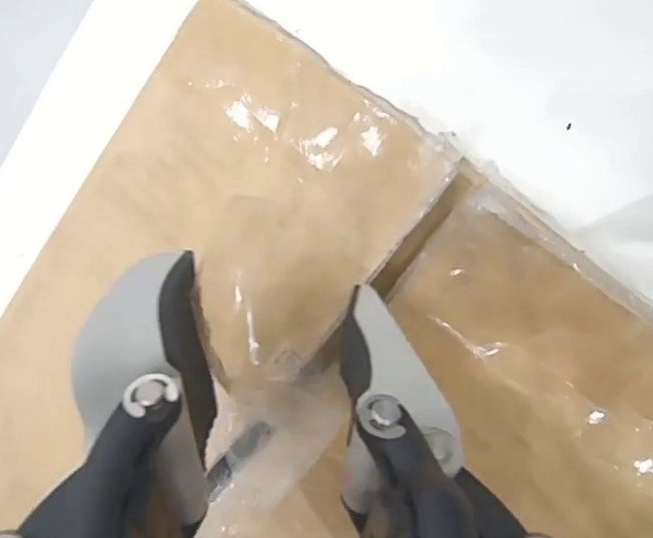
Input: Find the distance between pixel [207, 192] and the camera. I need it in meters.
Output: 0.161 metres
Input: Give the depth of pixel [121, 197] relative to the camera. I need it in meters.
Output: 0.176 metres
Input: Depth reading at pixel [441, 306] (meters)?
Output: 0.128 metres
Input: depth of pixel [522, 270]
I need it in meters.
Output: 0.124 metres
Input: Estimate, in the real 3D scene, the distance from pixel [207, 192] to pixel [522, 270]. I need it in meters.
Output: 0.100 metres
Input: What distance separates pixel [538, 407] from the camera (meters)?
Output: 0.116 metres
Input: Depth to pixel [479, 367], please. I need it in meters.
Output: 0.123 metres
Input: I want to know how far pixel [407, 315] is from the camera. I need it in meters.
Output: 0.128 metres
